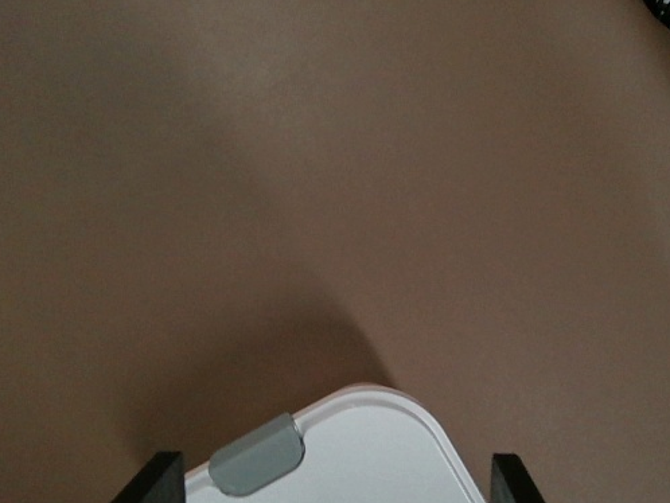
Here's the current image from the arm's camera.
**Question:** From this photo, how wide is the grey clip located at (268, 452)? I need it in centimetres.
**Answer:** 3

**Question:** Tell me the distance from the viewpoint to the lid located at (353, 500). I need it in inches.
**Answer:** 14

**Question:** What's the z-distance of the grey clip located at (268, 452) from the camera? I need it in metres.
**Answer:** 0.34

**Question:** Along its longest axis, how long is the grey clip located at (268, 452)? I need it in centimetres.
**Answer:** 7

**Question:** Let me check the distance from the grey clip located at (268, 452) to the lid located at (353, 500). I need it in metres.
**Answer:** 0.07

